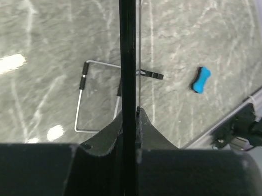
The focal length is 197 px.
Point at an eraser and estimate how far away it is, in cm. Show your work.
Position in the image: (199, 79)
Endpoints: (194, 91), (206, 67)
Apparent span = √((206 - 194)² + (91 - 67)²) = 27 px
Real span ≈ 7.5 cm
Depth = focal length · real span / apparent span = 197 · 7.5 / 27 = 54.7 cm
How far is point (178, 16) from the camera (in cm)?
50.2
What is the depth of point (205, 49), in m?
0.554
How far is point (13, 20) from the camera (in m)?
0.341
